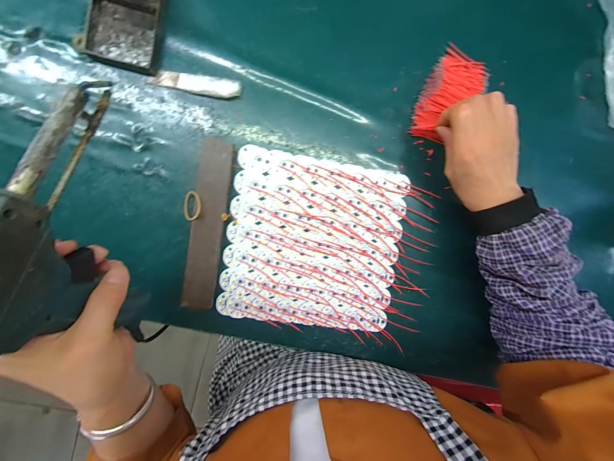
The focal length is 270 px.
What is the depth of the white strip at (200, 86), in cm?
31.1
